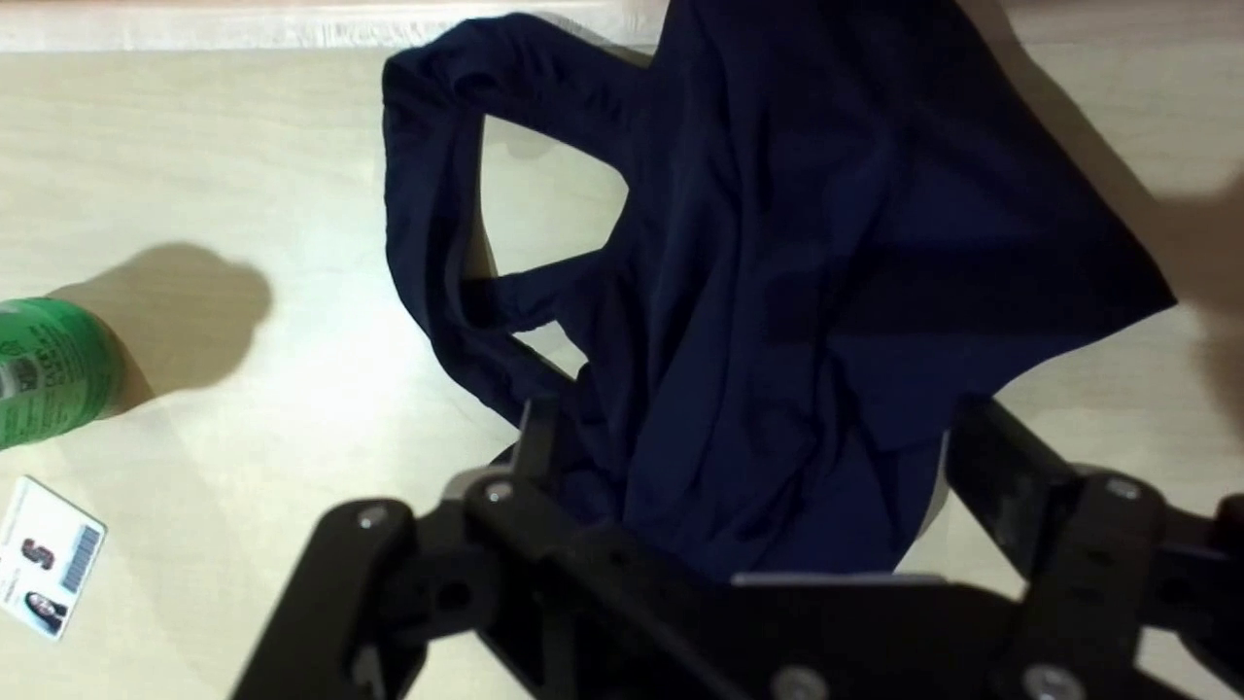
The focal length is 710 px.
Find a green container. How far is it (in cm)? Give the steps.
Location: (52, 374)
Opposite edges: (65, 300), (65, 433)
Apparent size = 433 - 300 = 133 px
Actual size ≈ 6.2 cm
Depth = focal length · actual size / apparent size = 710 · 6.2 / 133 = 33.1 cm
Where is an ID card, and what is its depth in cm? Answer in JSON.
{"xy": [52, 559], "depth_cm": 38.7}
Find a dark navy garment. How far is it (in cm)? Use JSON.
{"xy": [769, 225], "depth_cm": 23.3}
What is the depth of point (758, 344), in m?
0.243
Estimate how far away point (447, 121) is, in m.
0.297
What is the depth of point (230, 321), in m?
0.343
